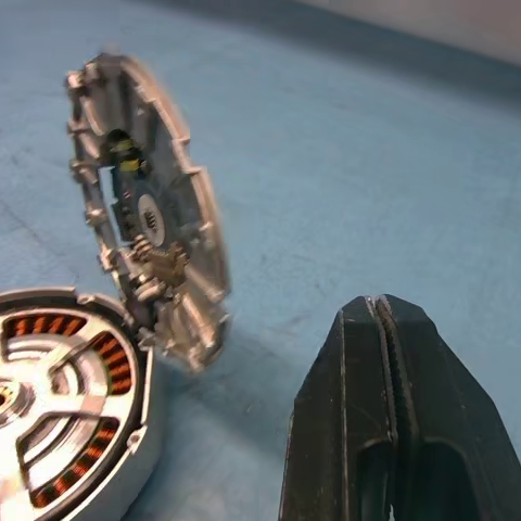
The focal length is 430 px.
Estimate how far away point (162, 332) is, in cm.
14.7
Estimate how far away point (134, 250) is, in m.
0.147
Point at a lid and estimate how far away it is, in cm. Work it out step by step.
Pixel: (166, 257)
Endpoints: (107, 53), (193, 369)
Size in pixels = sqrt((193 - 107)^2 + (369 - 53)^2) = 327 px
True size ≈ 9.6 cm
Distance = focal length * true size / size in pixels = 430 * 9.6 / 327 = 12.6 cm
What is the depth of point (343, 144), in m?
0.325
